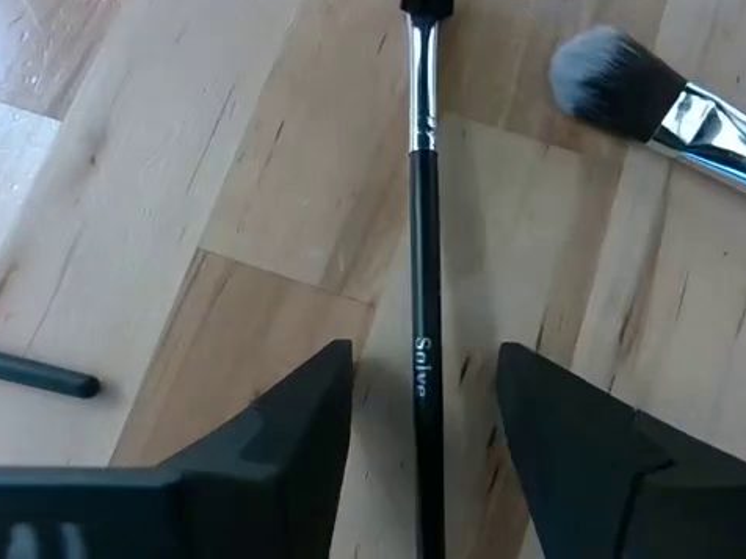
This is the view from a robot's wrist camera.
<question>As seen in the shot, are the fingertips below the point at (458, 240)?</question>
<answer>yes</answer>
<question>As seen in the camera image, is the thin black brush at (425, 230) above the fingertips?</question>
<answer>yes</answer>
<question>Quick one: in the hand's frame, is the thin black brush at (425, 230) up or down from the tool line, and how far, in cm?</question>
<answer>up by 2.9</answer>
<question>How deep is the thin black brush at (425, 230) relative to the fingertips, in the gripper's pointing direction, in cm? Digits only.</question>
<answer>0.8</answer>
